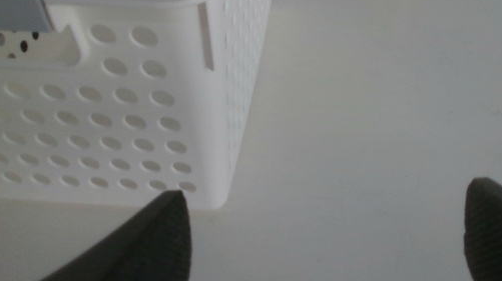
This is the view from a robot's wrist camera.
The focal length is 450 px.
The alignment correction needed for the dustbin near [127, 71] in the gripper's own frame is 8.0 cm to the left and 1.7 cm up.
Along where the gripper points, the separation between its tips and the dustbin near [127, 71] is 7.6 cm.
